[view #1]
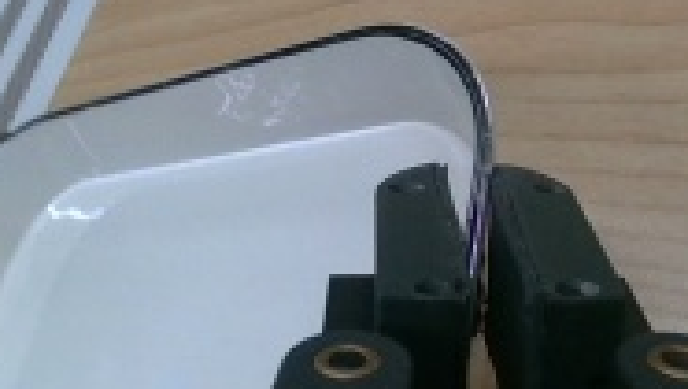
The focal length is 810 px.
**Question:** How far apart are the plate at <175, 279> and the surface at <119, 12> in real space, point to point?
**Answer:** 10.9cm.

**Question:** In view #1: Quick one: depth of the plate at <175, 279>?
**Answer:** 18.6cm.

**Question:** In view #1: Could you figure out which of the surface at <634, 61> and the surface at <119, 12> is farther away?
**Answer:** The surface at <119, 12>.

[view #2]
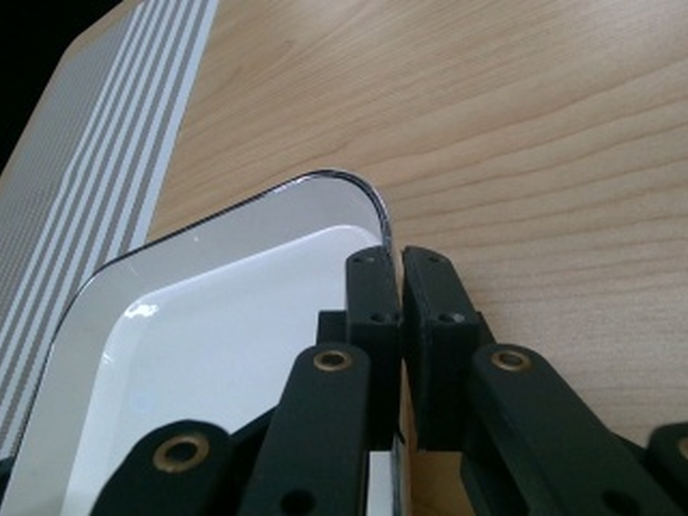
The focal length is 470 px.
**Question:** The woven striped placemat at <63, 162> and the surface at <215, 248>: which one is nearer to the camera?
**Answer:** The surface at <215, 248>.

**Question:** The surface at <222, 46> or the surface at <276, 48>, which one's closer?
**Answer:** The surface at <276, 48>.

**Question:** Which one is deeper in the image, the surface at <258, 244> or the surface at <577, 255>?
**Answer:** The surface at <258, 244>.

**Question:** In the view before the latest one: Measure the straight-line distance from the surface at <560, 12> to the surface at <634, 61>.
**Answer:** 2.2cm.

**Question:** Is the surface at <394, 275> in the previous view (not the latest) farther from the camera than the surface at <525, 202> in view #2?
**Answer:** No.

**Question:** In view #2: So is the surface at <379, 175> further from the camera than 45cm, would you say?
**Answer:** No.

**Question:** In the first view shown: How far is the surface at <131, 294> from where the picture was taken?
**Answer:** 19.0cm.

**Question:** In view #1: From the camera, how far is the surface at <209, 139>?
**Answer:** 19.4cm.

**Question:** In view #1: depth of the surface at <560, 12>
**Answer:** 17.4cm.

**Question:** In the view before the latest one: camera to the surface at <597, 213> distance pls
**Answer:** 14.8cm.

